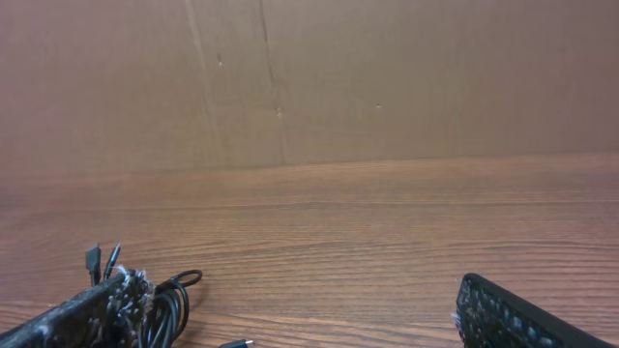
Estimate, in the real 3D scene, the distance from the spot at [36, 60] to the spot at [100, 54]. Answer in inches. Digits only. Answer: 6.1
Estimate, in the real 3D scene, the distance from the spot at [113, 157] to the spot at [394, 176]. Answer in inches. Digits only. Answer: 24.8
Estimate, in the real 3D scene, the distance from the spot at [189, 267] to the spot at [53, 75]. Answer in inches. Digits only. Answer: 22.6
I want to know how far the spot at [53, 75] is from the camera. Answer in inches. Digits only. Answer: 26.2
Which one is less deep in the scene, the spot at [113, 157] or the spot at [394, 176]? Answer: spot at [394, 176]
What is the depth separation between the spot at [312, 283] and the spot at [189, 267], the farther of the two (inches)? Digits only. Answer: 2.1
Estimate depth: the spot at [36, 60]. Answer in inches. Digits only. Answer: 25.8
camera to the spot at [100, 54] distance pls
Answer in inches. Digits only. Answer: 24.7
